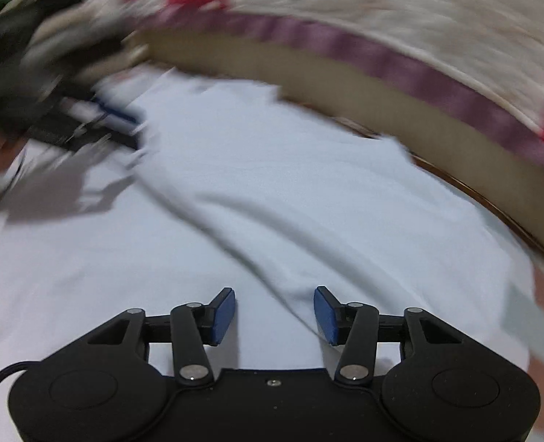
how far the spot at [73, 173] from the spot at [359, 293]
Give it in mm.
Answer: Measured point to point, the spot at [73, 173] and the spot at [359, 293] are 304mm apart.
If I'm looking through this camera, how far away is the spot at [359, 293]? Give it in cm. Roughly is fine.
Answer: The spot at [359, 293] lies at roughly 14cm from the camera.
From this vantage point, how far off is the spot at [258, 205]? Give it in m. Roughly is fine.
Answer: The spot at [258, 205] appears at a camera distance of 0.18m.
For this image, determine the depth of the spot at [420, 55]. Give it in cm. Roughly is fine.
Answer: In this image, the depth of the spot at [420, 55] is roughly 22cm.
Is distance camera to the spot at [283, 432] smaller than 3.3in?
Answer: Yep.
